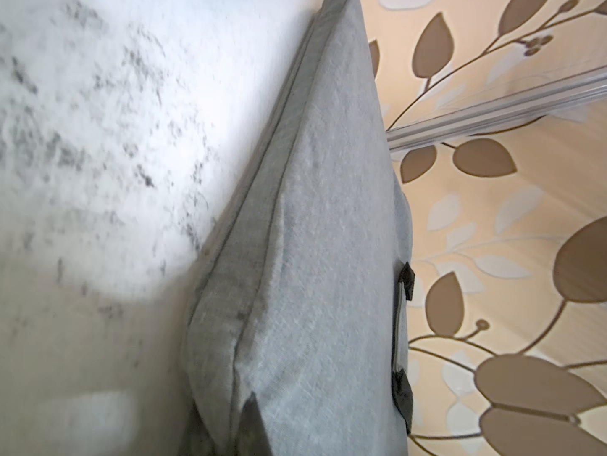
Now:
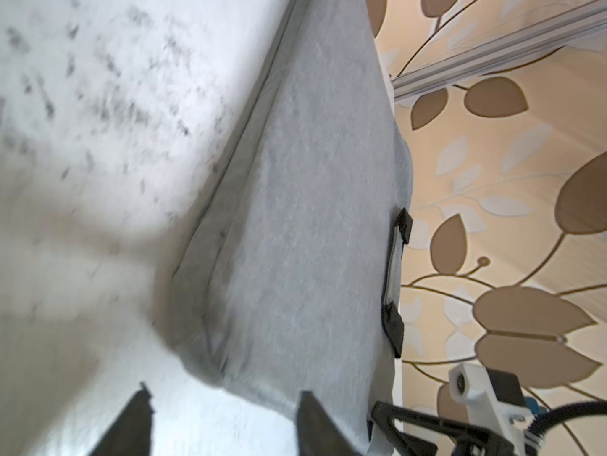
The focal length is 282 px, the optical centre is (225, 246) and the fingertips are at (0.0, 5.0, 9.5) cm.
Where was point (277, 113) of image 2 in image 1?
[295, 165]
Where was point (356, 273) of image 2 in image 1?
[377, 345]
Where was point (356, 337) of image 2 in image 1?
[378, 427]
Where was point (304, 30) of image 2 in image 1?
[320, 76]
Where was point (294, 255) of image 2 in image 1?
[311, 340]
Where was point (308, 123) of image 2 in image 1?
[329, 176]
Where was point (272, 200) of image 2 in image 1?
[288, 274]
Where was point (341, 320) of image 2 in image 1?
[362, 410]
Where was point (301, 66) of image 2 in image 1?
[319, 114]
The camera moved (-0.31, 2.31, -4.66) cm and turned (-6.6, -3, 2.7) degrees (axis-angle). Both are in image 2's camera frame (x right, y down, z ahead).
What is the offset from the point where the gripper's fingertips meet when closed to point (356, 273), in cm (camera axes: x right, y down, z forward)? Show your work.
Same point in image 1: (377, 345)
Lens distortion: small, but non-square pixels can throw off triangulation
Depth by eye ~ 24.0 cm
Right of the camera ~ 11.2 cm
Down from the camera ~ 2.1 cm
Offset = (right, down, depth) - fingertips = (11.2, 2.1, 24.0) - (0.0, 5.0, 9.5) = (11.2, -2.9, 14.5) cm
Between the fingers? no
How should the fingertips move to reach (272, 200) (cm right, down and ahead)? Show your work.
Same point in image 1: (288, 274)
Lens distortion: small, but non-square pixels can throw off triangulation
Depth by eye ~ 15.2 cm
Right of the camera ~ 2.6 cm
Down from the camera ~ -2.3 cm
Offset = (right, down, depth) - fingertips = (2.6, -2.3, 15.2) - (0.0, 5.0, 9.5) = (2.6, -7.3, 5.7) cm
Between the fingers? no
